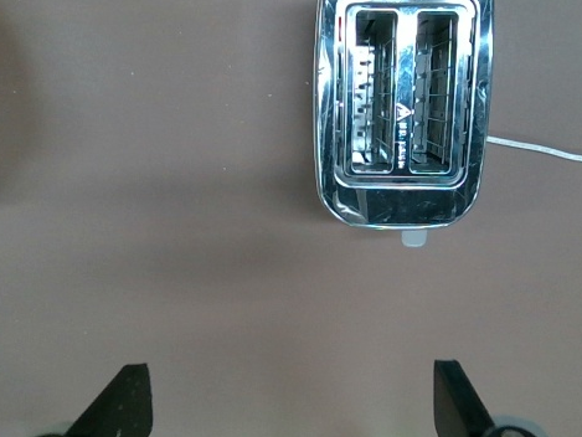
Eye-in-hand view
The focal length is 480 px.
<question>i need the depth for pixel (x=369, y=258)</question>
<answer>63.5 cm</answer>
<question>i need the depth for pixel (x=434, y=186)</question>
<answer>42.4 cm</answer>
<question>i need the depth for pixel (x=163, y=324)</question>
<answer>68.2 cm</answer>
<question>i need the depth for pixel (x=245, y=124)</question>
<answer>60.4 cm</answer>
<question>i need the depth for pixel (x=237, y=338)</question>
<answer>67.9 cm</answer>
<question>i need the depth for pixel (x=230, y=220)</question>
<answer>63.7 cm</answer>
